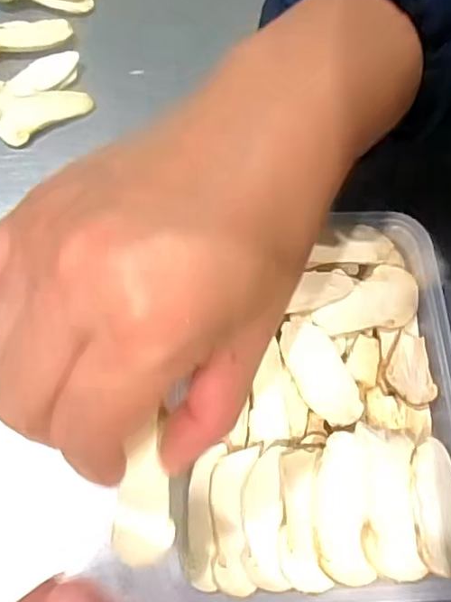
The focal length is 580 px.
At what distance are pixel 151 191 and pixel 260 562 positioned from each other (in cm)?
15.2

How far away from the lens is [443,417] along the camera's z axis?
265mm

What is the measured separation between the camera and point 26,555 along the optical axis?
0.841 feet

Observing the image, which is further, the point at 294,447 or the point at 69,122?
the point at 69,122

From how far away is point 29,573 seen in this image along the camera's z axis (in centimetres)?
25.2

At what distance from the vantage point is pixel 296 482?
0.778ft

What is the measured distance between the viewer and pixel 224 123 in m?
0.18

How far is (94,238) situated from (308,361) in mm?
145

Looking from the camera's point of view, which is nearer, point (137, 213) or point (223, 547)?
point (137, 213)

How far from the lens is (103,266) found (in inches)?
5.97

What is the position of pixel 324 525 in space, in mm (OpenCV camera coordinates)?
(40, 90, 228)

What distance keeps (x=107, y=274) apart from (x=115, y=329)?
0.56 inches

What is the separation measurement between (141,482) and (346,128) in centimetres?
14.1

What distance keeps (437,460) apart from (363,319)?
0.242 ft

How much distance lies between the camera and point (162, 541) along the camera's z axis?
0.20 metres

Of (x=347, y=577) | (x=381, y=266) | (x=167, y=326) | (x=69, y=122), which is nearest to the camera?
(x=167, y=326)

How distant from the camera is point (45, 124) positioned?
34.0cm

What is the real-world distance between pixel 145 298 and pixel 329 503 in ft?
0.44

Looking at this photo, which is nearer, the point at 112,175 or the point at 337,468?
the point at 112,175

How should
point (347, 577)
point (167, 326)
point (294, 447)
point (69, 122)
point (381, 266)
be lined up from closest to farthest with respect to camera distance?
point (167, 326) → point (347, 577) → point (294, 447) → point (381, 266) → point (69, 122)

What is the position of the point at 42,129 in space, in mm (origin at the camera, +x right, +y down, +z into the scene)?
(-105, -99, 341)

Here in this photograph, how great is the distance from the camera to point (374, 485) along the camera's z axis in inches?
9.37

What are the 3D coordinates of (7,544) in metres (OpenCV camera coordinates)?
(-0.097, 0.109, 0.259)
